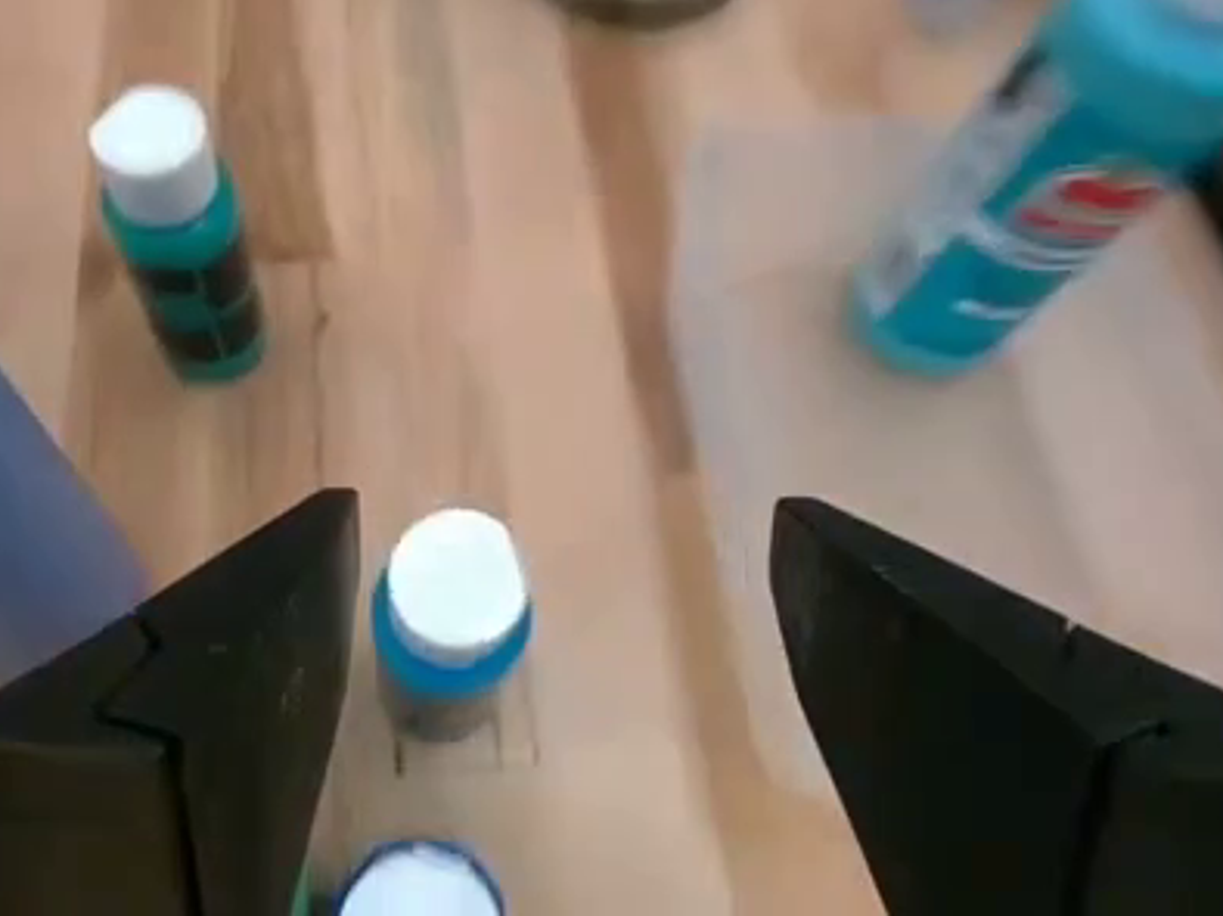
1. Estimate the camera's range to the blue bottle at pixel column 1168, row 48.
~21.2 centimetres
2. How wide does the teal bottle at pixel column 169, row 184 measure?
~3.0 centimetres
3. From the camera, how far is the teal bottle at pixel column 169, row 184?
~23.4 centimetres
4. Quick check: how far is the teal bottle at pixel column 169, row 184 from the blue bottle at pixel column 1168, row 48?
~22.0 centimetres
